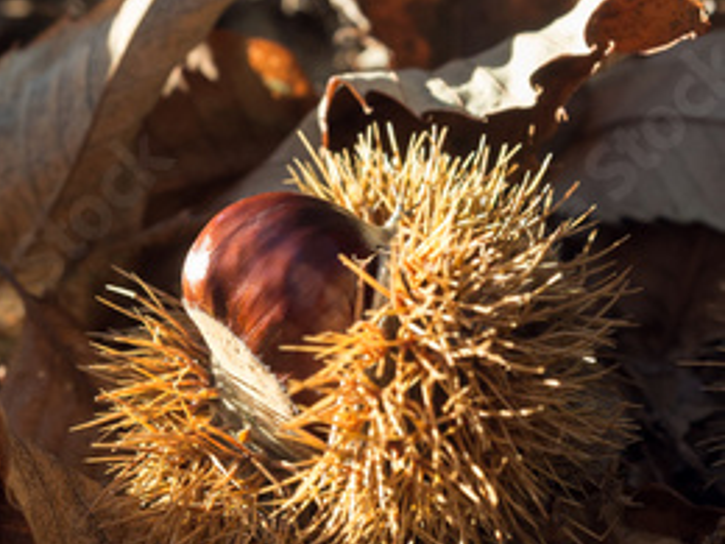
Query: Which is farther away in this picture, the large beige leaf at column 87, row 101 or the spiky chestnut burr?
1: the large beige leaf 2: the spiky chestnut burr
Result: 1
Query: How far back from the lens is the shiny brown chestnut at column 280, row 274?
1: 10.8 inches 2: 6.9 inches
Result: 1
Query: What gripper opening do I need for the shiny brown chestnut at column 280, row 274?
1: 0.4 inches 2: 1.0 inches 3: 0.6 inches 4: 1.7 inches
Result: 2
